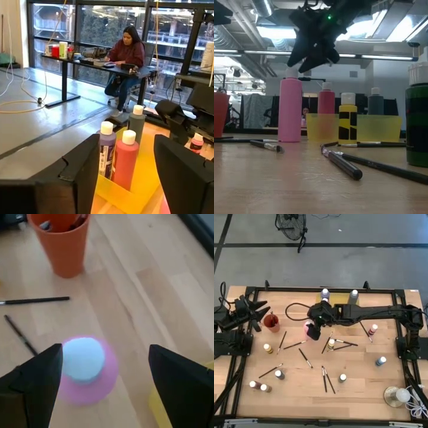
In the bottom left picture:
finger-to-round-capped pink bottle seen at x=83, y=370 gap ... 0.7 inches.
